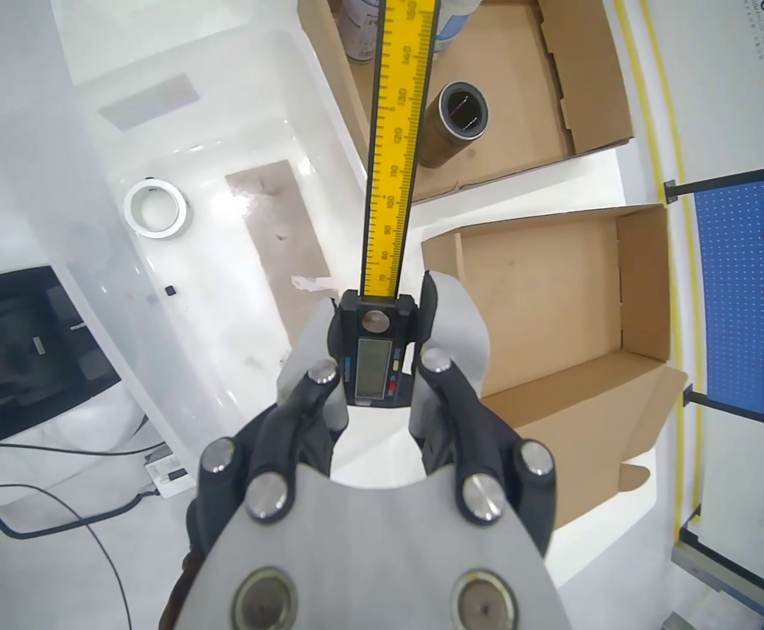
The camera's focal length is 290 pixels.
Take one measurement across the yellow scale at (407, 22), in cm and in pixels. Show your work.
True size ~ 1.4 cm
Opposite edges: (370, 144), (416, 150)
Size in the image = sqrt((416 - 370)**2 + (150 - 144)**2) = 46 px
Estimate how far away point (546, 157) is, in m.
0.35
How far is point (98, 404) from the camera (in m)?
0.57
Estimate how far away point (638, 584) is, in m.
1.97
